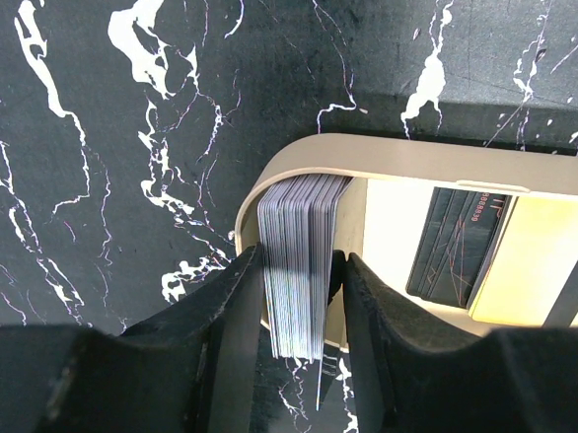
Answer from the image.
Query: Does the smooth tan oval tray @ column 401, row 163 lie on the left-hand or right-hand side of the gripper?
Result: That's right.
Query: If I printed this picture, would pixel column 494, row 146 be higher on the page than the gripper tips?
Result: Yes.
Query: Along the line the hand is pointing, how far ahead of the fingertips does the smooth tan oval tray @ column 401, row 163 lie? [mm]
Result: About 25 mm.
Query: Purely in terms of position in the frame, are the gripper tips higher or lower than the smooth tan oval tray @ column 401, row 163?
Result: In the frame, the gripper tips appear lower than the smooth tan oval tray @ column 401, row 163.
